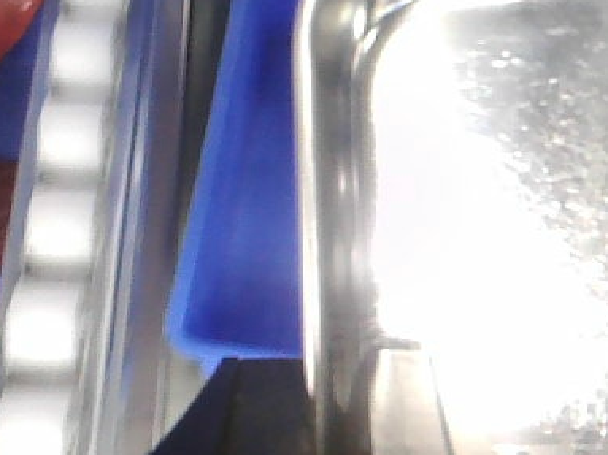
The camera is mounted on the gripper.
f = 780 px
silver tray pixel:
x=592, y=151
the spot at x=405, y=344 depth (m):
0.128
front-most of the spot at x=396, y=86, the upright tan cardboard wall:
No upright tan cardboard wall in this image
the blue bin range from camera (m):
0.553
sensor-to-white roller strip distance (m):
0.296
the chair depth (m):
No chair visible
